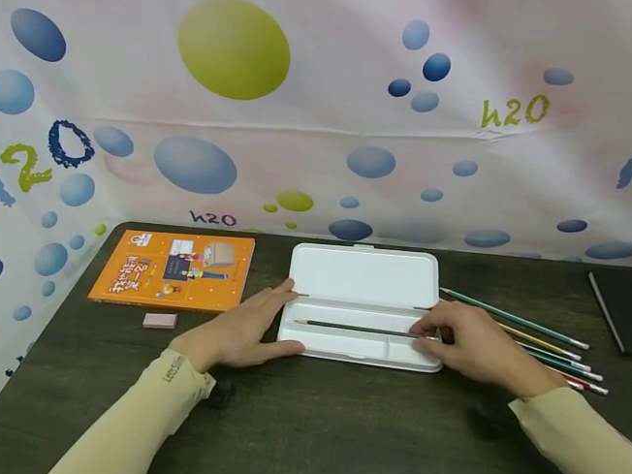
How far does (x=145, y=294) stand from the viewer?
0.647 meters

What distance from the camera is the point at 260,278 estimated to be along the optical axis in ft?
2.297

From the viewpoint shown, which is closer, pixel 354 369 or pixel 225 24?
pixel 225 24

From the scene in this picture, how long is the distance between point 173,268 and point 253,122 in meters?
0.290

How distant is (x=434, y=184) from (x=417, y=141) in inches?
3.29

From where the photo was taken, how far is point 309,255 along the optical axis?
0.672m

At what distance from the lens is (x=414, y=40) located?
0.444 m

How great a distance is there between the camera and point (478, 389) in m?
0.576

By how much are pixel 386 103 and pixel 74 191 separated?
484 mm

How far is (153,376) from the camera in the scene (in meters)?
0.463

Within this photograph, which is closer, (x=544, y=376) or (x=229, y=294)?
(x=544, y=376)

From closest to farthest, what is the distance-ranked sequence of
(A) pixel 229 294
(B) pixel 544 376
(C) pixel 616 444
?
(C) pixel 616 444
(B) pixel 544 376
(A) pixel 229 294

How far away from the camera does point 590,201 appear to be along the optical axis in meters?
0.625

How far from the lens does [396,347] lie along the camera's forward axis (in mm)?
597

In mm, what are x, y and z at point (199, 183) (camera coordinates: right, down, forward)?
(-175, -89, 666)

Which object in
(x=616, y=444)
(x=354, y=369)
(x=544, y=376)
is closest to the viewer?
(x=616, y=444)

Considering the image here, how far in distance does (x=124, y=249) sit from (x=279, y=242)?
25.5cm

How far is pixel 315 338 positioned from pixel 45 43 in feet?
1.704

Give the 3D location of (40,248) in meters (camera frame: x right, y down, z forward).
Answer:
(-0.416, 0.021, 0.643)

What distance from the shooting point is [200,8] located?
423 millimetres

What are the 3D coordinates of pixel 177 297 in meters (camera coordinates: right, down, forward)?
(-0.200, 0.097, 0.643)

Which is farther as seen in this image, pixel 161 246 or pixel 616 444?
pixel 161 246

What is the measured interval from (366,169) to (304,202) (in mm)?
123
